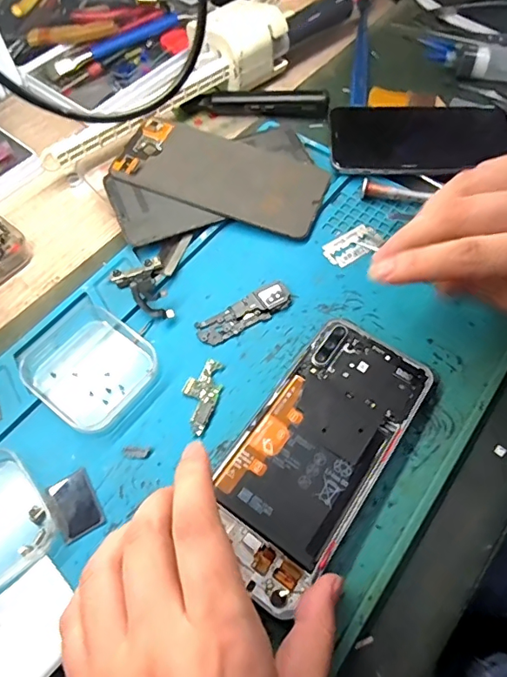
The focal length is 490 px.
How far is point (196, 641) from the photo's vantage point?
16.5 centimetres

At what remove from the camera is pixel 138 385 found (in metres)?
0.291

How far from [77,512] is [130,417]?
56 mm

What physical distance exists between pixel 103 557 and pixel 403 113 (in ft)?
1.248

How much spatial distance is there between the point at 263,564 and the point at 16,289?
0.239 metres

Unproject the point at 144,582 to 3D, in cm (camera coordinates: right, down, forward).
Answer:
(-4.1, 9.2, 18.6)

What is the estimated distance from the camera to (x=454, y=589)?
0.237 meters

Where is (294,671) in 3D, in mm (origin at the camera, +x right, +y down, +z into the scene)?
(16, 130, 193)

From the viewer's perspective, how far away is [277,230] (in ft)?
1.110

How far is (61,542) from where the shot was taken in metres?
0.250

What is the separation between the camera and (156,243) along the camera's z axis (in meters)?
0.339

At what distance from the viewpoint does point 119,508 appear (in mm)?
257

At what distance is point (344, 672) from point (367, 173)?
312 millimetres

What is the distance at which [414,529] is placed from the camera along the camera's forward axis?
0.810ft

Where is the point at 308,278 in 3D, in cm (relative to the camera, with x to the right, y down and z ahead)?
(3.7, -4.0, 32.7)

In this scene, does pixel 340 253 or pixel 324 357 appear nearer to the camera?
pixel 324 357

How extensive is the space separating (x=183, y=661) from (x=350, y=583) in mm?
103

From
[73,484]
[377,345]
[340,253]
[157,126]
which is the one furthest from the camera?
[157,126]

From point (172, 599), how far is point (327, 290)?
20.6cm

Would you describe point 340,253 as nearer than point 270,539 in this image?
No

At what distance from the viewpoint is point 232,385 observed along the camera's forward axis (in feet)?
0.950

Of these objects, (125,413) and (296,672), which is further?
(125,413)

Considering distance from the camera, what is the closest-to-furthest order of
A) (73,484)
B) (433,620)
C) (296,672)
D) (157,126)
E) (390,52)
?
(296,672)
(433,620)
(73,484)
(157,126)
(390,52)
